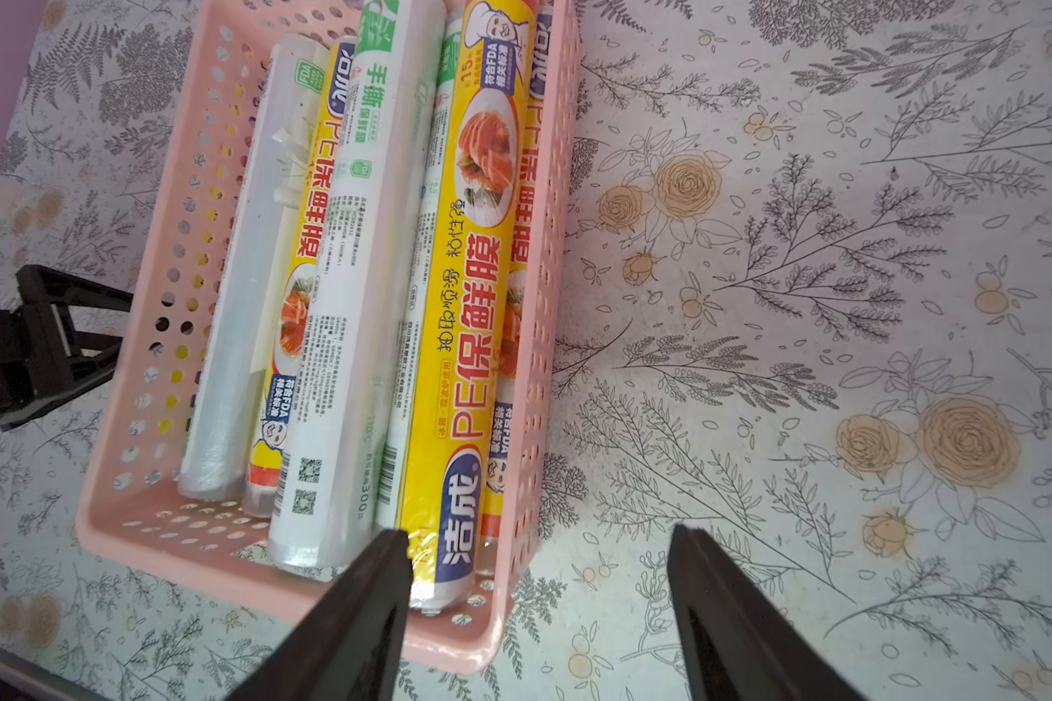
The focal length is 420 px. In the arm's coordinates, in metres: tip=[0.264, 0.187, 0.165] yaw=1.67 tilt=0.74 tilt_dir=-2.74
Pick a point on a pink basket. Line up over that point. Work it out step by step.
Pink basket: pixel (166, 535)
Where the gripper would land: (609, 482)
Offset right in the image ≈ -0.244 m
Offset up in the image ≈ -0.031 m
Image right, in the arm's axes = (cos(yaw), sin(yaw)) = (cos(1.67), sin(1.67)) = (-0.099, 0.995)
Image up, in the arm's axes = (-sin(yaw), cos(yaw)) = (-0.995, -0.099)
Move = offset right × image right + offset up × image up = -0.244 × (-0.099, 0.995) + (-0.031) × (-0.995, -0.099) = (0.055, -0.240) m
Target = tip + move = (0.264, 0.187) + (0.055, -0.240) = (0.319, -0.053) m
Length of the move = √(0.055² + (-0.240)²) = 0.246 m
Lined up before moving (within 0.02 m)? 0.246 ≥ 0.02, so no
